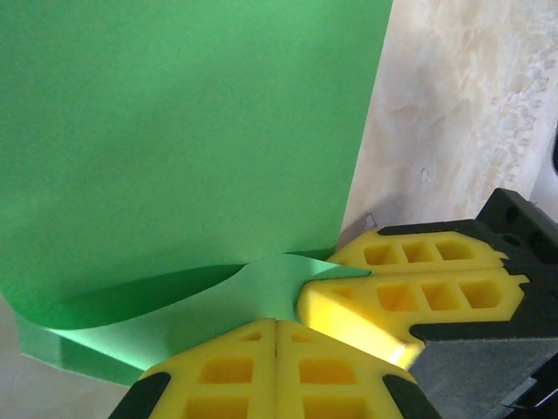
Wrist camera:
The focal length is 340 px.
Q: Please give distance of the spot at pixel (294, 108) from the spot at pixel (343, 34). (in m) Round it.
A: 0.03 m.
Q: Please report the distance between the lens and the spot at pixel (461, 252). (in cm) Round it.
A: 12 cm.
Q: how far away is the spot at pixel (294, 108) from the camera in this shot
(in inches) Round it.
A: 4 in.
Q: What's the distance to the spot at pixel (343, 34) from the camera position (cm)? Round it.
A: 10 cm.
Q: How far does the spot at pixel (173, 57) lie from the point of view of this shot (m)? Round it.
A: 0.07 m.
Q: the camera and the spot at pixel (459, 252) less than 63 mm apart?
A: No.
